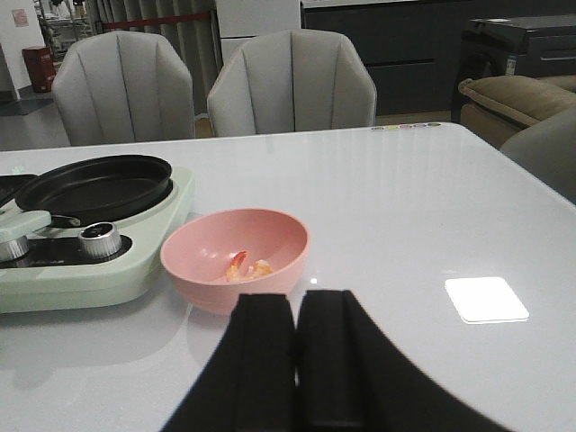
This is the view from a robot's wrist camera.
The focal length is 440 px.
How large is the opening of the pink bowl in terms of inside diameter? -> roughly 5.0 inches
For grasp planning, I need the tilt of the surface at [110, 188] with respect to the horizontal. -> roughly 1°
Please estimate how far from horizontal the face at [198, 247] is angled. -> roughly 70°
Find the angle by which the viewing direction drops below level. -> roughly 27°
